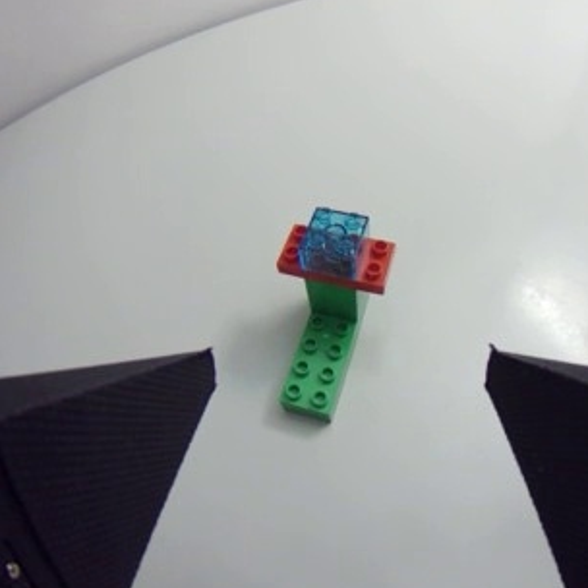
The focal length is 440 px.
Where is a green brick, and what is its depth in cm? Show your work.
Pixel: (325, 341)
Edge pixels: (295, 356), (344, 373)
Size in pixels = sqrt((344 - 295)**2 + (373 - 356)**2) = 52 px
Actual size ~ 3.2 cm
Depth = focal length * actual size / size in pixels = 440 * 3.2 / 52 = 27.1 cm
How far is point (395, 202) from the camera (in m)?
0.365
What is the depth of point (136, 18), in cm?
55.4
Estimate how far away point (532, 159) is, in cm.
39.5
